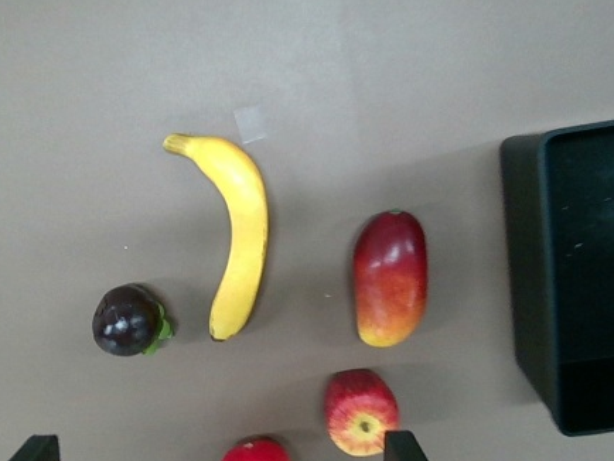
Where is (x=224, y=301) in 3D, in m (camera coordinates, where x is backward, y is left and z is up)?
(-0.482, 0.074, -0.064)

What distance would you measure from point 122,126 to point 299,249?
0.634 ft

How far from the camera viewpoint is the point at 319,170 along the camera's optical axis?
0.492 m

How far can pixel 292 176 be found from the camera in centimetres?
49.2

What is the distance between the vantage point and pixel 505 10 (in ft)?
1.551

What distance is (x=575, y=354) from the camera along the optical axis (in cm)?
53.8

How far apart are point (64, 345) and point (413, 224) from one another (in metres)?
0.348

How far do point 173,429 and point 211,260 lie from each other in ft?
0.590

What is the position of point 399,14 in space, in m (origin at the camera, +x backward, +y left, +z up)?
(-0.469, -0.077, 0.181)

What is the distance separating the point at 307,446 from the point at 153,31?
0.417 m

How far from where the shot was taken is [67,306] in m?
0.505

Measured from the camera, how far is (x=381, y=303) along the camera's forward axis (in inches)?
18.29

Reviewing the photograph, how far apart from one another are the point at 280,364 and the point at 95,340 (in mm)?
174

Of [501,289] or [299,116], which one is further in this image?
[501,289]

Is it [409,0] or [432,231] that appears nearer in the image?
[409,0]

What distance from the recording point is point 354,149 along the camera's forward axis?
0.490m

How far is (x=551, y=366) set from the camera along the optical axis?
1.451ft

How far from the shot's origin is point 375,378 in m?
0.506

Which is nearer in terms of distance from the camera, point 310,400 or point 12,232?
point 12,232

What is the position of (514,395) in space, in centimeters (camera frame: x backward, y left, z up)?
(-54.6, -20.0, -16.0)

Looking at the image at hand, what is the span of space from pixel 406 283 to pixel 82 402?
337 millimetres
